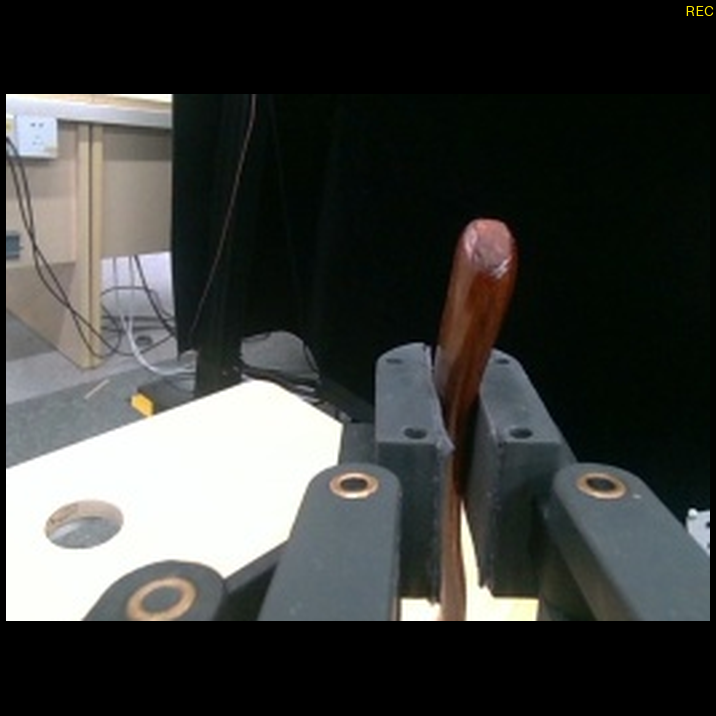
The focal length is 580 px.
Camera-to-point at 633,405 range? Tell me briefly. From the lens, the point at 633,405 is about 1.047m away.
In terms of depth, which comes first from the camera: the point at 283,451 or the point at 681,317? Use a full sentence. In this photo, of the point at 283,451 and the point at 681,317, the one closer to the camera is the point at 283,451.
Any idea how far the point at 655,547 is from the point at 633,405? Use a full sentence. The actual distance between the point at 655,547 and the point at 633,405 is close to 1.099m.
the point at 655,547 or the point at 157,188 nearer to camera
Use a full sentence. Looking at the point at 655,547 and the point at 157,188, what sits nearer the lens is the point at 655,547.
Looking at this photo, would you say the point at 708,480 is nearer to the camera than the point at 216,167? Yes.
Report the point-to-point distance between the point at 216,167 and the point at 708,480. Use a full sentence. From the point at 216,167 to the point at 708,480 it is 1.210m.
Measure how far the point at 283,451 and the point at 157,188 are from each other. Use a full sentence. The actual distance between the point at 283,451 and the point at 157,188 is close to 1.277m.
